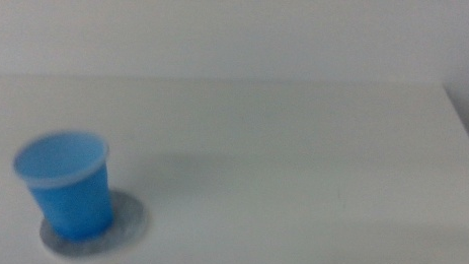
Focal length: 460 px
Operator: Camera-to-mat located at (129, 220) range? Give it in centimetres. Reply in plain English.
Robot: Judging by eye, the mat is 40.1 cm from the camera.
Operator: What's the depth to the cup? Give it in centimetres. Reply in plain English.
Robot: The range from the camera to the cup is 33.6 cm.
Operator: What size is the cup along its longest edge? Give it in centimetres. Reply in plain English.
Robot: A ruler laid along the cup would read about 8.7 cm.
